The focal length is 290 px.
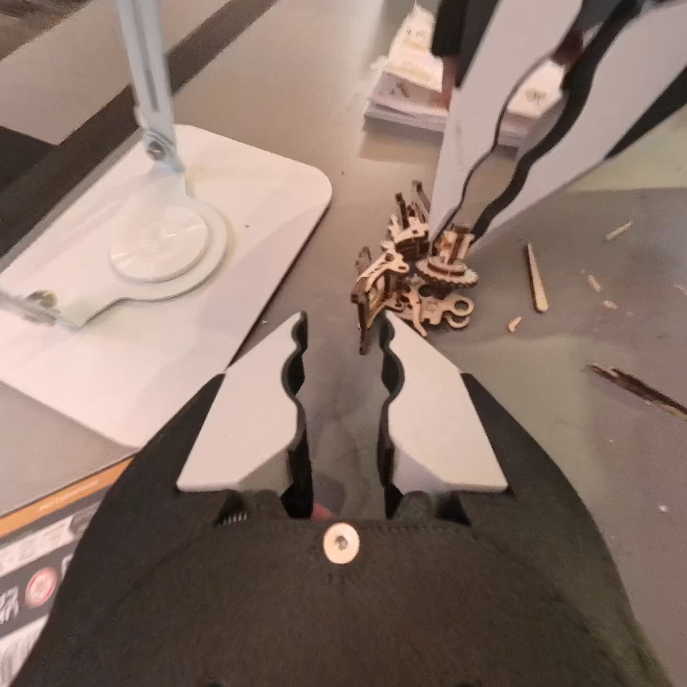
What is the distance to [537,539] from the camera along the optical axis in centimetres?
5.3

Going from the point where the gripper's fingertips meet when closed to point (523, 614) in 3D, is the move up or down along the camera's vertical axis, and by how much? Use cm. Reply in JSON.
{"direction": "down", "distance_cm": 5.5}

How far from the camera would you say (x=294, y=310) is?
0.187 metres

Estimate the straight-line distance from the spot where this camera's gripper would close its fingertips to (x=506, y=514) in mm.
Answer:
112

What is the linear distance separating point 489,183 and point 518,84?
0.441ft

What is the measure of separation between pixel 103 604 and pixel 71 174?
30.8cm

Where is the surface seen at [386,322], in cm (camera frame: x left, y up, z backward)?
(-1.8, 0.9, -12.3)

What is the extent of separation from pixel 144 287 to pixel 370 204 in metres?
0.168

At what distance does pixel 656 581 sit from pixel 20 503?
1.026 ft

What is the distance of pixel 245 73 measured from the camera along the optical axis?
0.279 metres

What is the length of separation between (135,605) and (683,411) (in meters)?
0.248

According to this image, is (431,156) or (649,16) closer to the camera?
(649,16)

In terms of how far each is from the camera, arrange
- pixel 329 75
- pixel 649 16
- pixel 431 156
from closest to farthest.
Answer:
pixel 649 16
pixel 431 156
pixel 329 75

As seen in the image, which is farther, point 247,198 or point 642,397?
point 247,198

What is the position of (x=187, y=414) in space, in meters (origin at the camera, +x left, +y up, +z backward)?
(0.042, -0.019, -0.079)

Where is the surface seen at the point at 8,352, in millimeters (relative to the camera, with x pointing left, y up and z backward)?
(198, -5, -171)

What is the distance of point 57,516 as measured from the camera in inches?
4.83

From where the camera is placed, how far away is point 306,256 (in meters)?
0.202

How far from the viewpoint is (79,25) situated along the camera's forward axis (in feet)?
1.000

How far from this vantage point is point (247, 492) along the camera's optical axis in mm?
63

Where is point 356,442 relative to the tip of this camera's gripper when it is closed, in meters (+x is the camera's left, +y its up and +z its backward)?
(-0.007, -0.070, -0.006)

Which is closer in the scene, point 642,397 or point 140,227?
point 642,397

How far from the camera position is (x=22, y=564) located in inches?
4.59

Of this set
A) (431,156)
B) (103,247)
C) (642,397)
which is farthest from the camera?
(431,156)

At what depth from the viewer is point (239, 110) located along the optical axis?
0.259 meters

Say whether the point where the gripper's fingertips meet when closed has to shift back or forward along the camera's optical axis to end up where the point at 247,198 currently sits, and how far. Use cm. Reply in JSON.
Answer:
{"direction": "forward", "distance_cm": 6.5}

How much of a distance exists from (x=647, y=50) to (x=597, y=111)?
0.017 metres
